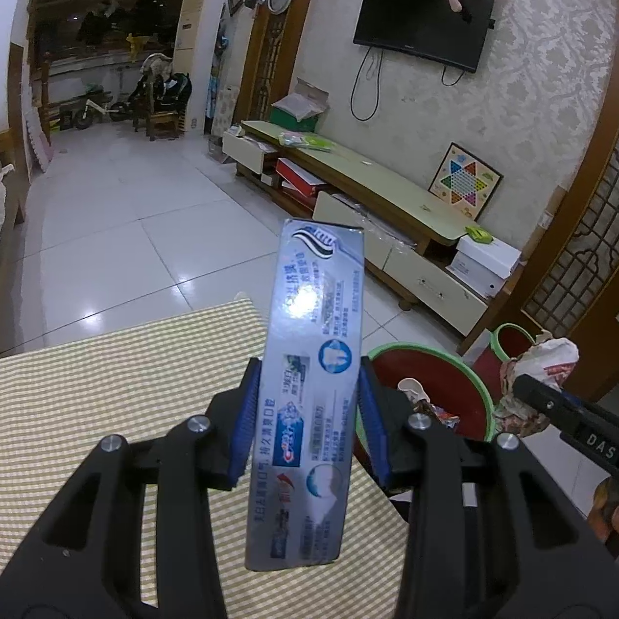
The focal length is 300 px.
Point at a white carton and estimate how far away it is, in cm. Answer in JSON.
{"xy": [300, 474], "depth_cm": 8.7}
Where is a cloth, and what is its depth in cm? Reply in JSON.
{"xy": [142, 368], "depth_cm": 36.4}
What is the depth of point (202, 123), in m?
2.590
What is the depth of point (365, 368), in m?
0.103
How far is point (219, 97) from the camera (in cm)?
242.7
